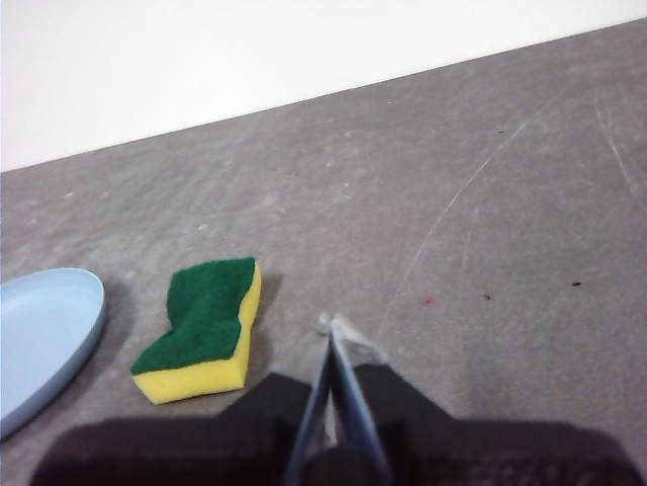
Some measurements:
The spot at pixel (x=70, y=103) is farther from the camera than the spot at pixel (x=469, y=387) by 56.9cm.
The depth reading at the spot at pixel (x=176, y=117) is 81.0cm.
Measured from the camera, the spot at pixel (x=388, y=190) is 43.8cm away.
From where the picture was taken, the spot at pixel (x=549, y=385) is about 23.2cm away.
